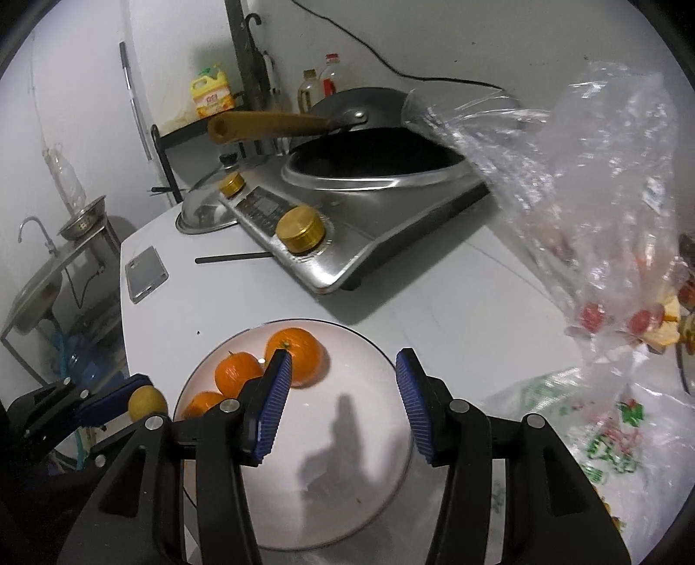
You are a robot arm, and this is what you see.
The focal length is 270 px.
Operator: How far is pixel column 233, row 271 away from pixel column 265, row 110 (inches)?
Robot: 31.8
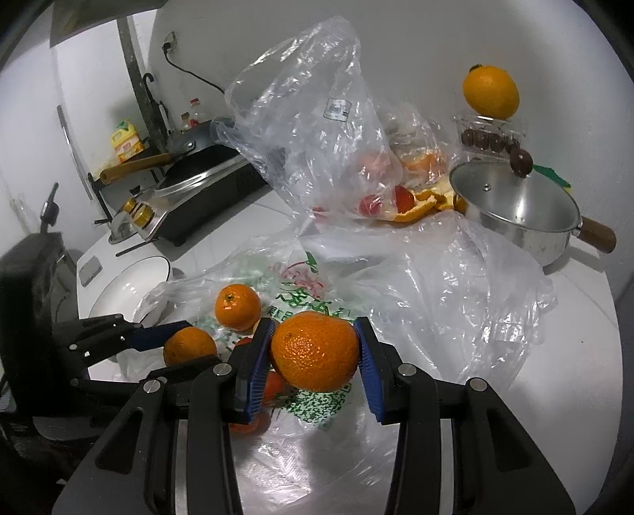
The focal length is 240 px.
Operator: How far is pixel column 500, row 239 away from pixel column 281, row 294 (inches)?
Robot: 7.9
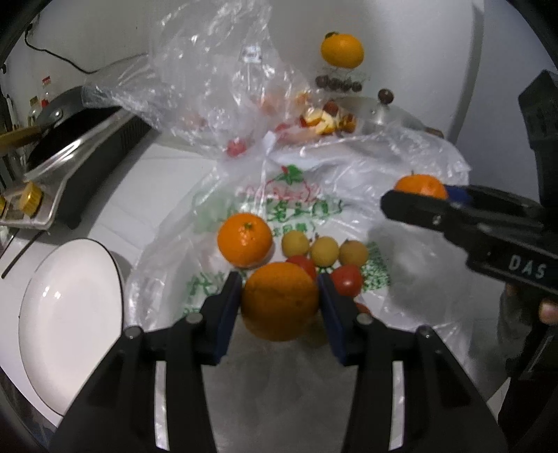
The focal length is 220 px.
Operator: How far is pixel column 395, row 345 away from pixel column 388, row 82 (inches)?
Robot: 27.2
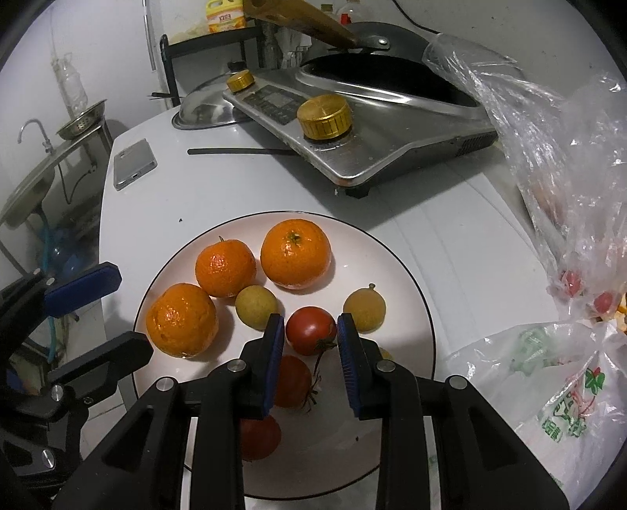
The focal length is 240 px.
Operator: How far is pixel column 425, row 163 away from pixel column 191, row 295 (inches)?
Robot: 10.5
